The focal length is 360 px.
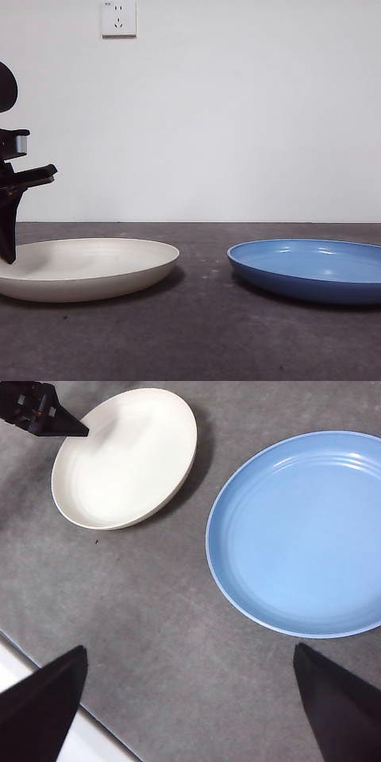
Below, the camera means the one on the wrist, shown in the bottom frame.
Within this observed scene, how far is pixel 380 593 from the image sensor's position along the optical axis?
0.295 meters

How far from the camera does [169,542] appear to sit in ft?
1.296

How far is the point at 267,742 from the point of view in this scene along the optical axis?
29.2cm

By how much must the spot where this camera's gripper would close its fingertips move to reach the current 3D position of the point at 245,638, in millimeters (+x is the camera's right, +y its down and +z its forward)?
(50, 32, 206)

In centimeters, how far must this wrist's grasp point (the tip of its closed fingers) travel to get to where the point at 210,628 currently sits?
22.3

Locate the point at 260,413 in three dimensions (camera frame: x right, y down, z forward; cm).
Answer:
(8.1, -18.3, 41.4)

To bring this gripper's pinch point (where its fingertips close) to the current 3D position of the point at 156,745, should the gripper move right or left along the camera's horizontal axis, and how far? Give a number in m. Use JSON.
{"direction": "left", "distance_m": 0.032}

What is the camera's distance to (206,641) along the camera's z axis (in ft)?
1.118

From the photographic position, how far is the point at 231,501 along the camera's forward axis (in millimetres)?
368

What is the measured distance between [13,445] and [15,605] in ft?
0.906

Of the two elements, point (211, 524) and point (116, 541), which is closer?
point (211, 524)

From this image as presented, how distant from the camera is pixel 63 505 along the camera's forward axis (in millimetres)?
445

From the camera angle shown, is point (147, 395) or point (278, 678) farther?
point (147, 395)

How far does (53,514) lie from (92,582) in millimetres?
130

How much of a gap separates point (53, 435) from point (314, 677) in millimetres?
449

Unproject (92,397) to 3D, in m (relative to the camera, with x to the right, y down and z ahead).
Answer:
(-0.147, -0.261, 0.541)

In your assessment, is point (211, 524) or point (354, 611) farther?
point (211, 524)

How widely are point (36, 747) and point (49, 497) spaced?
0.456 meters

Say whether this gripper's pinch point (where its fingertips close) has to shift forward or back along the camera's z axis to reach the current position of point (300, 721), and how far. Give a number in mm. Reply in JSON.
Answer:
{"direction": "forward", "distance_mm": 166}

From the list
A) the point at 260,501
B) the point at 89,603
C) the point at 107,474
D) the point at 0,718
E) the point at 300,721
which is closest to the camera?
the point at 0,718

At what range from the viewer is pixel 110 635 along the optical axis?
0.380 m

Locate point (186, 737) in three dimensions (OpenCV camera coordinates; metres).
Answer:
(-0.004, 0.145, 0.316)

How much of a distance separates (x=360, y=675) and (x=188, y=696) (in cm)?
14.6

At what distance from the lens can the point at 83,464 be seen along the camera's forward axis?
1.576 ft

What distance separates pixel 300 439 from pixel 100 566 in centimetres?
25.5

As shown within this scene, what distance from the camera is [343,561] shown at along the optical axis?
317 millimetres

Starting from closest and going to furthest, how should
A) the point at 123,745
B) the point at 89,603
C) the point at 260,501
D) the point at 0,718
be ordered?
the point at 0,718, the point at 123,745, the point at 260,501, the point at 89,603
